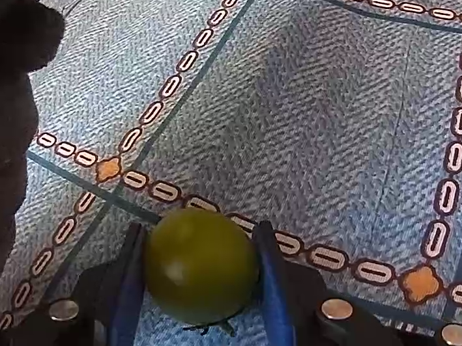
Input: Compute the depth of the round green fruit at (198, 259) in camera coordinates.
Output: about 100 millimeters
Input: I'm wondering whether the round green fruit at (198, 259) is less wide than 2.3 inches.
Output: yes
